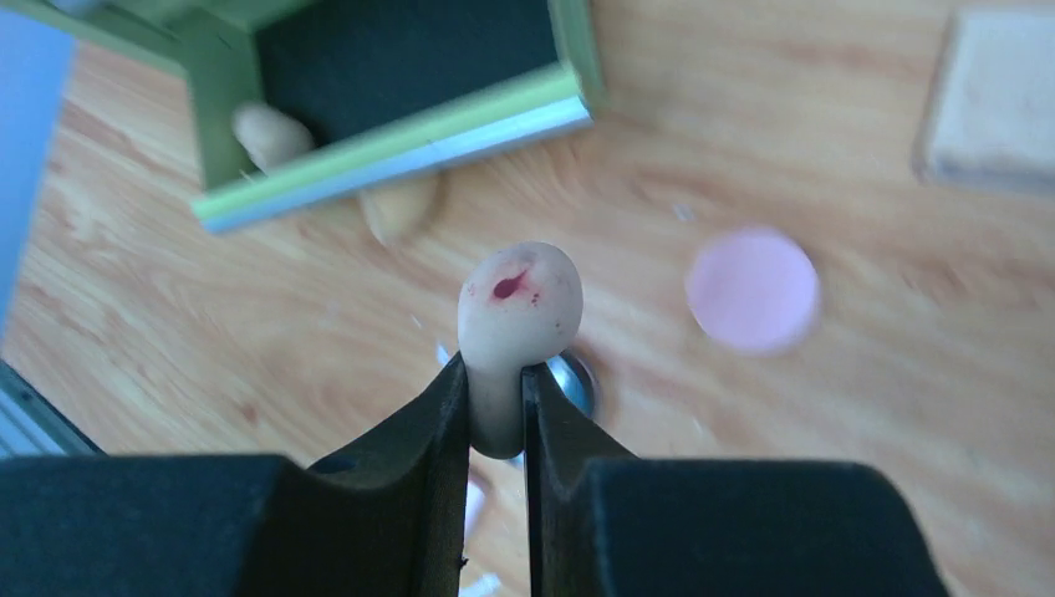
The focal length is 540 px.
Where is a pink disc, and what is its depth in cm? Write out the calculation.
Pixel: (753, 289)
Endpoints: (725, 235), (783, 349)
Span in the image = √((783 - 725)² + (349 - 235)²) = 128 px
Real span ≈ 5.6 cm
Depth = focal length × real span / span in the image = 540 × 5.6 / 128 = 23.6 cm
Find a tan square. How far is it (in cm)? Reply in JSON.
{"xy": [995, 100], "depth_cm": 20.9}
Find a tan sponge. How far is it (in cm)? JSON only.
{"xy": [516, 299], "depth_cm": 12.7}
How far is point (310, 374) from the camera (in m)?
0.365
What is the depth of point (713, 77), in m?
0.262
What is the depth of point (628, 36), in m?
0.280
